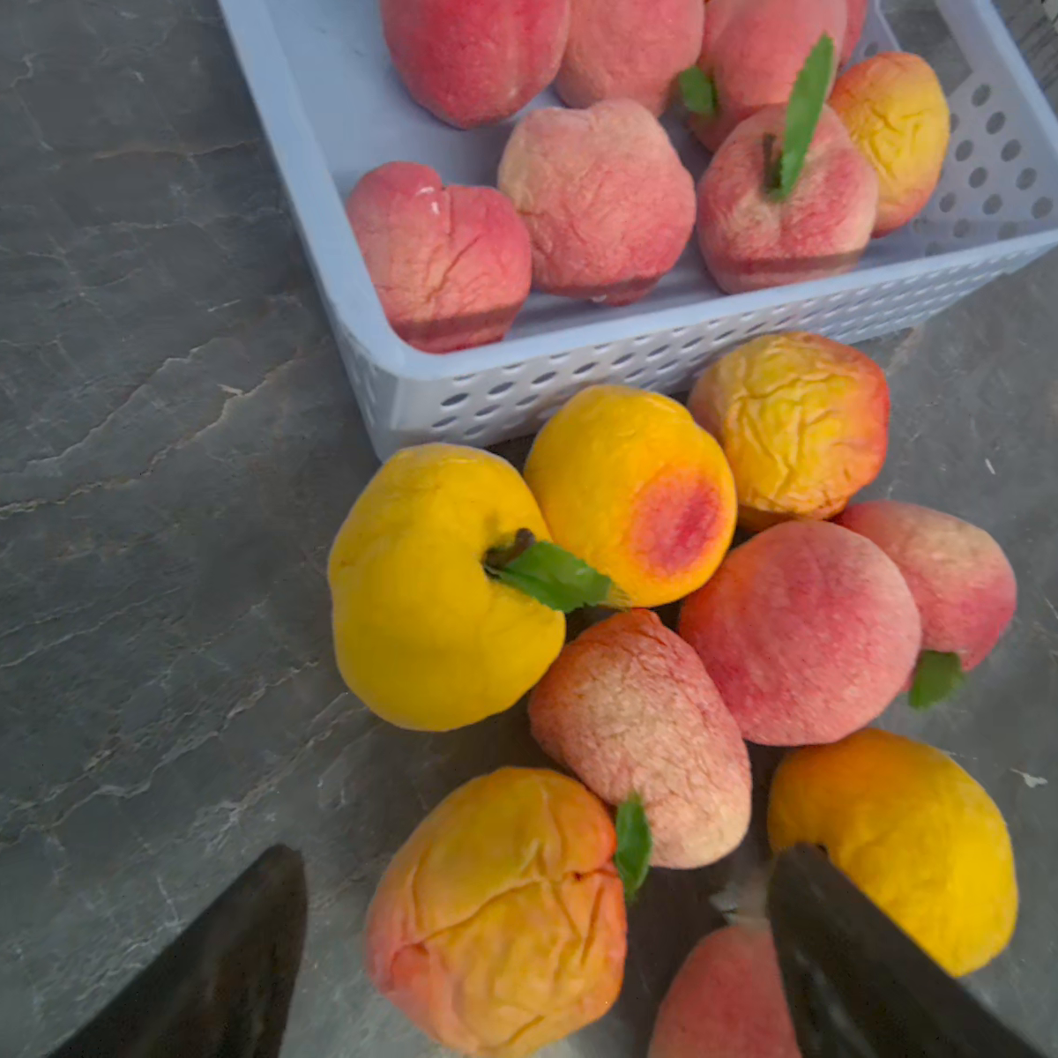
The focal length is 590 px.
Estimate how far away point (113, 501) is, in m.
0.182
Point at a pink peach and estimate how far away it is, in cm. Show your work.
Location: (631, 718)
Edges: (599, 796), (714, 686)
Size in the image = √((714 - 599)² + (796 - 686)²) = 159 px
Actual size ≈ 4.4 cm
Depth = focal length × actual size / size in the image = 590 × 4.4 / 159 = 16.3 cm
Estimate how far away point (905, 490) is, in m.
0.299
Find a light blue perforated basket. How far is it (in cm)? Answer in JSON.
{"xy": [1013, 200], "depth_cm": 28.0}
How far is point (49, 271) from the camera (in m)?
0.193
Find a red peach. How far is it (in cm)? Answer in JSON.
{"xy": [801, 626], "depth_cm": 17.4}
